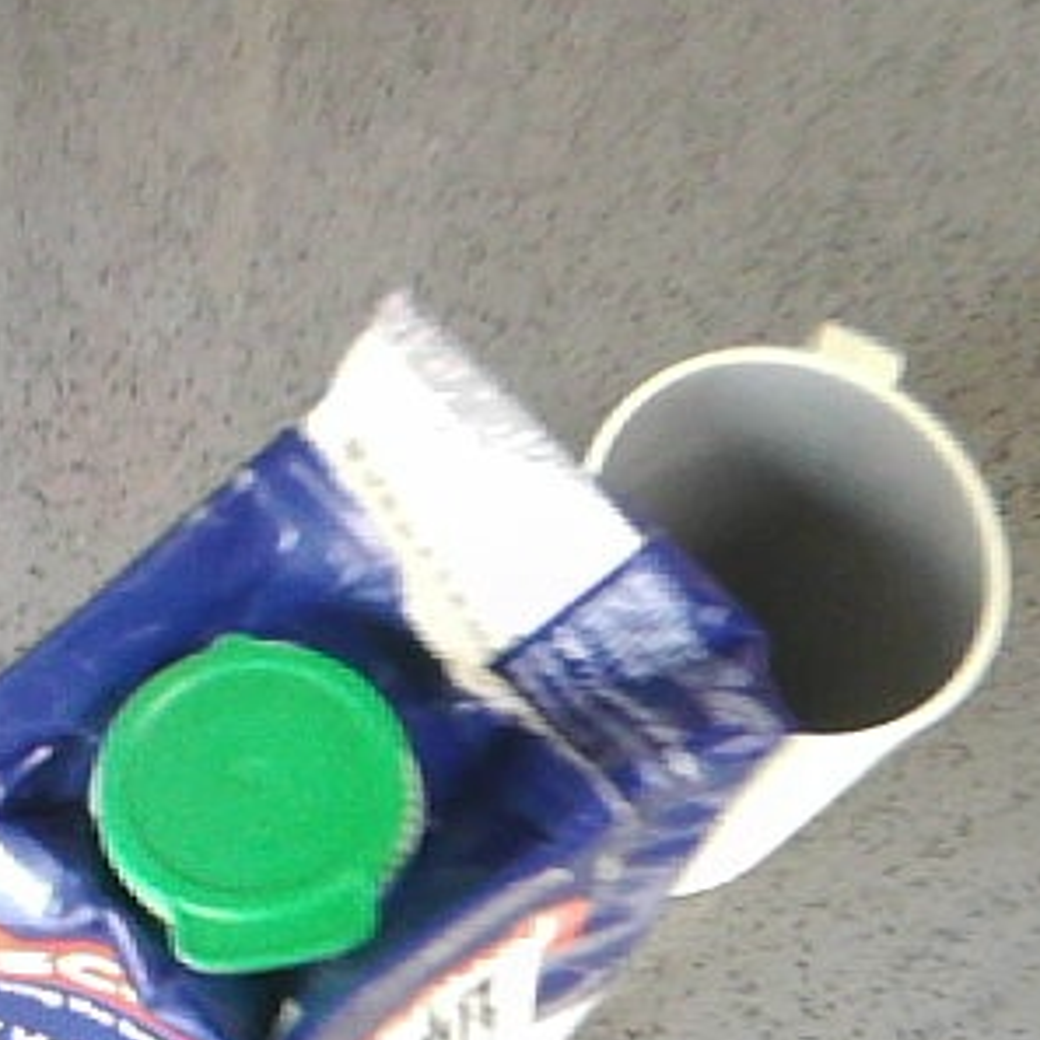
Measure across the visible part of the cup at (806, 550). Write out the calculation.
Actual span ≈ 8.7 cm
Edge pixels: (763, 349), (855, 780)
Apparent span = √((855 - 763)² + (780 - 349)²) = 441 px
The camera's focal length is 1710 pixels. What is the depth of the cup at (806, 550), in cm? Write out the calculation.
Depth = focal length · actual span / apparent span = 1710 · 8.7 / 441 = 33.7 cm
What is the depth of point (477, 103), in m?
0.48
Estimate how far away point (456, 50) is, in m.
0.48
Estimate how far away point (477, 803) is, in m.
0.18
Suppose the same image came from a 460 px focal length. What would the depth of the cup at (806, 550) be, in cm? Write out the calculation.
Depth = focal length · actual span / apparent span = 460 · 8.7 / 441 = 9.1 cm
